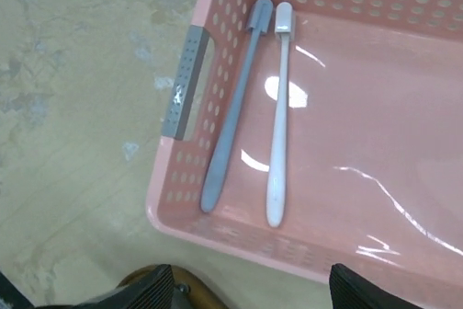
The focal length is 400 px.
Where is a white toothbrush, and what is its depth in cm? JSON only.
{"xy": [284, 13], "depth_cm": 32.5}
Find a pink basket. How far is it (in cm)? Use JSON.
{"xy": [460, 72], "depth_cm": 32.0}
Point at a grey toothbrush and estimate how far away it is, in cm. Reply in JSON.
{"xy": [257, 26], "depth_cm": 32.9}
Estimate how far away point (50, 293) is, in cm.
38.2
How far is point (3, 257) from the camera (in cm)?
39.3
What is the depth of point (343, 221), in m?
0.331
